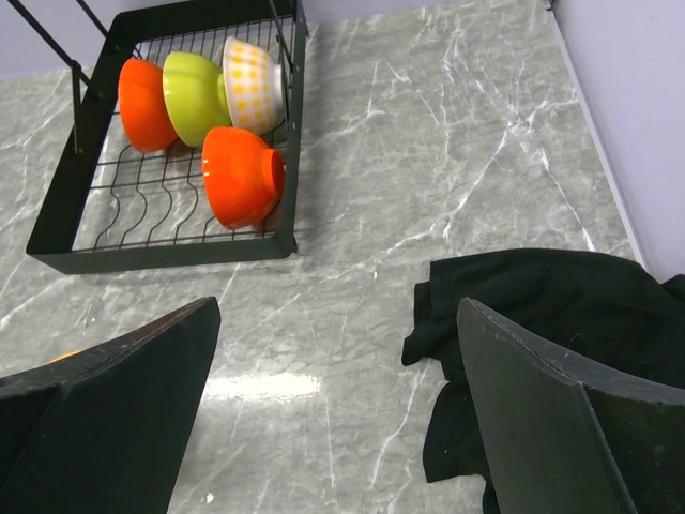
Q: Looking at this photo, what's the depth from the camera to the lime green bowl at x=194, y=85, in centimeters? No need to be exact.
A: 47 cm.
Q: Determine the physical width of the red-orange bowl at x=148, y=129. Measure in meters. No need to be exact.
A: 0.05 m.
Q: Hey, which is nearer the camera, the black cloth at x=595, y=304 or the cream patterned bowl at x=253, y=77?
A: The black cloth.
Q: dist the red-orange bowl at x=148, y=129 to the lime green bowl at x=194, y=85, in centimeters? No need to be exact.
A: 8 cm.
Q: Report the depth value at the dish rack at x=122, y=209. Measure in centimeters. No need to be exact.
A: 54 cm.
